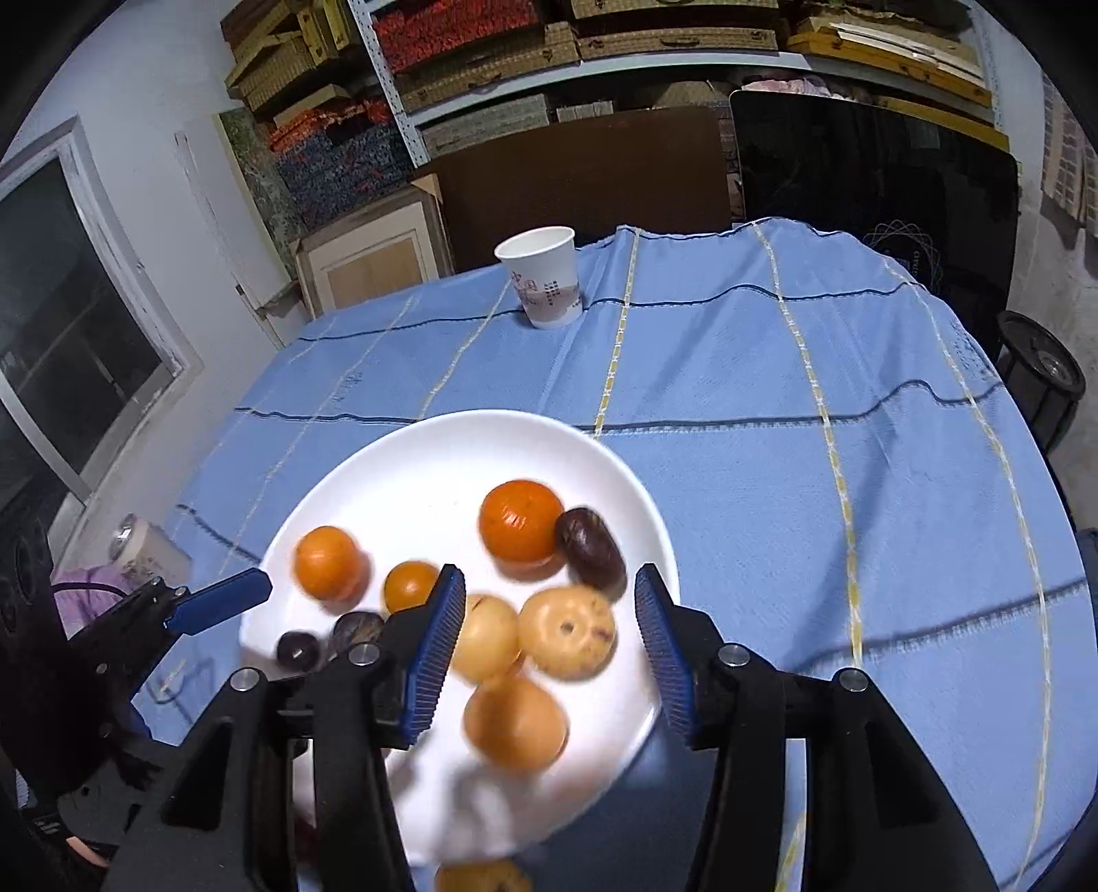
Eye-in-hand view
Question: What's the distance from my viewpoint to the orange?
Answer: 197 mm

Question: I'd like to know the width of the dark fruit.
Answer: 22 mm

Question: Can u tell how long the dark fruit is
Answer: 39 mm

